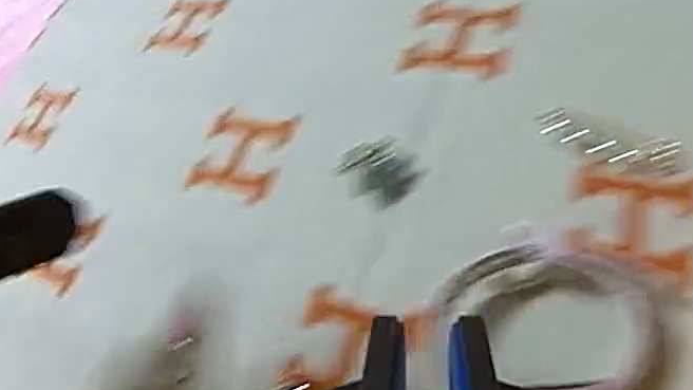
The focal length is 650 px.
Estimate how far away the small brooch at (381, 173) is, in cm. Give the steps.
Physical span ≈ 2.9 cm
Opposite edges: (349, 150), (408, 193)
Span in pixels = √((408 − 349)² + (193 − 150)²) = 73 px
Depth = focal length × physical span / span in pixels = 650 × 2.9 / 73 = 25.8 cm
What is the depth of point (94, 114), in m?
0.339
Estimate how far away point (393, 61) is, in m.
0.295
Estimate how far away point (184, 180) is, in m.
0.290
